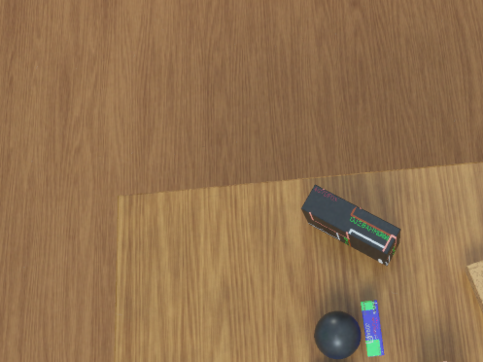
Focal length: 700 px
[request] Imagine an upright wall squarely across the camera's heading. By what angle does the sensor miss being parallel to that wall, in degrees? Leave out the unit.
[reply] 70
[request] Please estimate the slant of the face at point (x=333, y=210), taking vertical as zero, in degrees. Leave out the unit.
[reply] 90
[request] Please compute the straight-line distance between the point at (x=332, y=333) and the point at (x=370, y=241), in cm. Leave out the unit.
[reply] 9.8
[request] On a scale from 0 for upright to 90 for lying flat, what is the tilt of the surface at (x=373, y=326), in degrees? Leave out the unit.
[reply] 90
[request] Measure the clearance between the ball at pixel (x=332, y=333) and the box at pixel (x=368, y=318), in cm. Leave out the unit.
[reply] 0.4
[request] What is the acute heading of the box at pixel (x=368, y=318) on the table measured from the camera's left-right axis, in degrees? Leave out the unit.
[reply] 86
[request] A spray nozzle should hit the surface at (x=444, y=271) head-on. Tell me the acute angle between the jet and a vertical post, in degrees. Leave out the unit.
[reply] 0
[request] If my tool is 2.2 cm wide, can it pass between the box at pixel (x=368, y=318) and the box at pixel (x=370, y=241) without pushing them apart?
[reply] Yes.
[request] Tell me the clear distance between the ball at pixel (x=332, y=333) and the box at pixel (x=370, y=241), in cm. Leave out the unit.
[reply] 6.5
